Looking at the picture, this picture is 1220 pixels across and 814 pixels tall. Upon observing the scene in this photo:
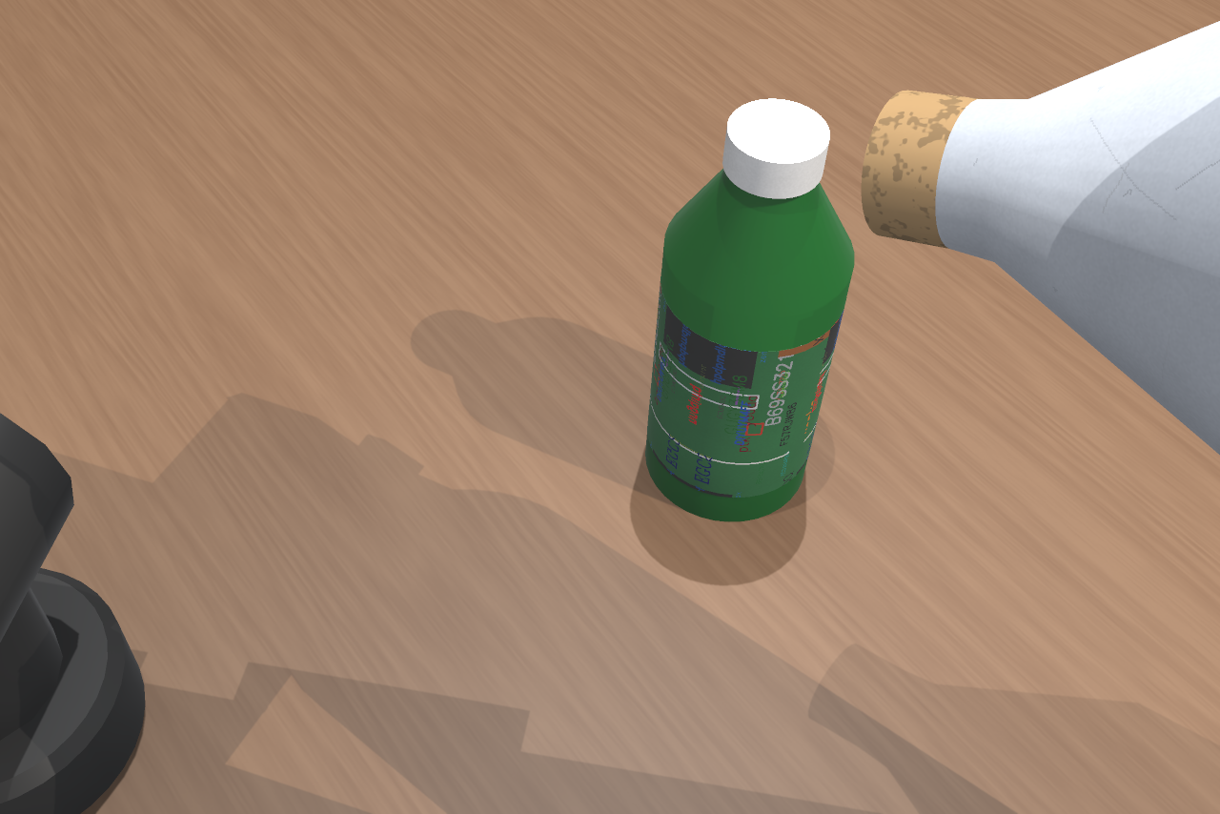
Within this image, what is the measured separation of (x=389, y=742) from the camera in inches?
16.62

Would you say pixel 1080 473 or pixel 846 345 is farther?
pixel 846 345

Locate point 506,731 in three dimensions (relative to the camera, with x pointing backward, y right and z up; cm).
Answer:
(-42.6, -3.3, -10.4)

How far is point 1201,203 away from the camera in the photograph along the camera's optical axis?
0.205 meters

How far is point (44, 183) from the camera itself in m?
0.588

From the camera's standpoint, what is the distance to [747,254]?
395 millimetres

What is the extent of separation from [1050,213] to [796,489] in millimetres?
265

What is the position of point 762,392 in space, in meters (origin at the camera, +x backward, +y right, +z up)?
(-0.428, 0.049, 0.005)

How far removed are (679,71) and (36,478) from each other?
0.404 m

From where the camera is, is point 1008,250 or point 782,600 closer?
point 1008,250

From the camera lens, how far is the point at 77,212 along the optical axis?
57.7cm

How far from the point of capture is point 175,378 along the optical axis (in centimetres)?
51.8

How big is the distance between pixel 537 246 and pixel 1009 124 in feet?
1.127

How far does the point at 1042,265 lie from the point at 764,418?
0.203 m

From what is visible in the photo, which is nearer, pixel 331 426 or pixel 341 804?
pixel 341 804

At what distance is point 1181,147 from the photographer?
0.689 ft

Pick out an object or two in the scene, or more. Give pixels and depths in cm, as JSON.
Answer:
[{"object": "bottle", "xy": [747, 319], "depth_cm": 40.3}]

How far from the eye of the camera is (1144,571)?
0.475 m
